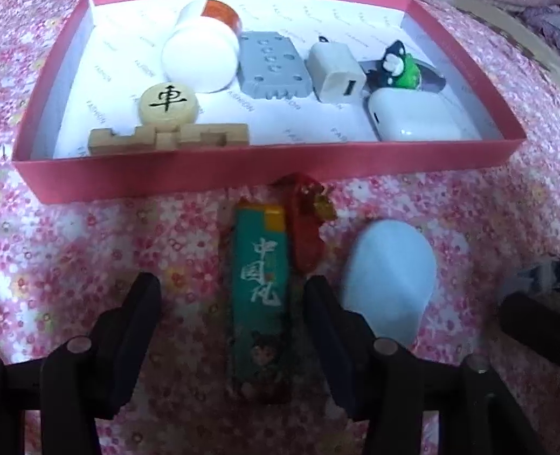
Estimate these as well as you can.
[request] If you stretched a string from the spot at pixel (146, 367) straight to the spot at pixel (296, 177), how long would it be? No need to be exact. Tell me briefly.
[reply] roughly 97 mm
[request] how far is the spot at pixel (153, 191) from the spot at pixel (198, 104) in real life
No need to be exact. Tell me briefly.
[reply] Straight line: 55 mm.
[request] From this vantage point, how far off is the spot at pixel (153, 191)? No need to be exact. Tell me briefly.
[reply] 133 mm.
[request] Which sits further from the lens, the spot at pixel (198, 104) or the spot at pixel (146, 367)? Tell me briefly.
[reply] The spot at pixel (198, 104), I'd say.
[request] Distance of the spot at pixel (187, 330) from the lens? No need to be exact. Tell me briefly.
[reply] 115 mm.
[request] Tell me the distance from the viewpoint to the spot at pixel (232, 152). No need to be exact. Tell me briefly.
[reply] Maybe 120 mm.
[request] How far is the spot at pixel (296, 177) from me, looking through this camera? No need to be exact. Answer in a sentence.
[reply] The spot at pixel (296, 177) sits about 140 mm away.
